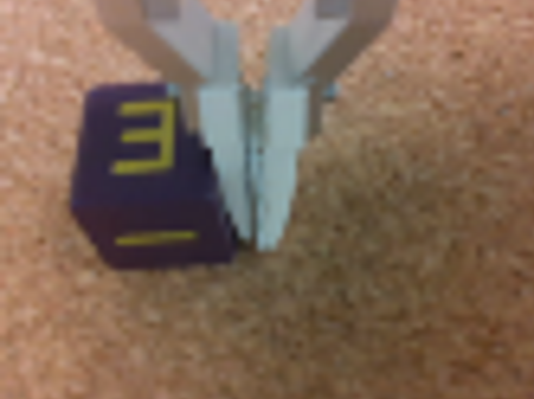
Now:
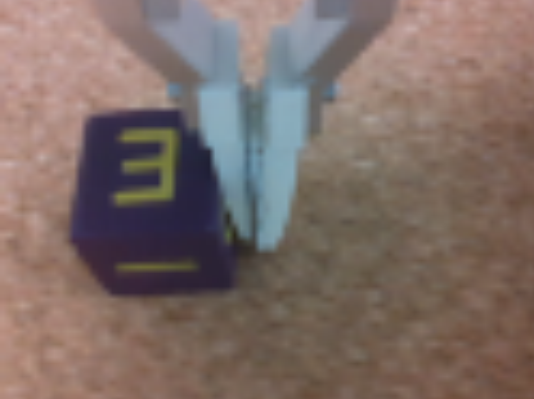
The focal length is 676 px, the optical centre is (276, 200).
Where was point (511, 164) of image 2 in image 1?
[325, 133]
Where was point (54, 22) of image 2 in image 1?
out of view
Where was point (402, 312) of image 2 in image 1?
[203, 275]
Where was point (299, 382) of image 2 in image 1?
[96, 344]
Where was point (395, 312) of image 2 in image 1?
[197, 275]
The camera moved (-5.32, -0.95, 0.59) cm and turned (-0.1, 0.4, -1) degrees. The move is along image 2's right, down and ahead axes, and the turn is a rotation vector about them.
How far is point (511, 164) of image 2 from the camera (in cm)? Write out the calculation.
Same point in image 1: (325, 133)
Lens distortion: small
Corrected for the turn = (325, 133) rotated by (0.1, -0.4, 1) degrees = (321, 133)
Shift in x = 321 - 511 = -190 px
Pixels from centre = 321 - 276 = 45 px
Depth = (focal length * move right - pixels from centre * move ahead) / shift = (676 * (-5.32) - 45 * 0.59) / (-190) = (-3596.32 - 26.55) / (-190) = -3622.87 / (-190) = 19.1 cm
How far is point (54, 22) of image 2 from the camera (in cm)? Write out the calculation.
Same point in image 1: out of view, so can't triangulate
Estimated depth ≈ 23.7 cm
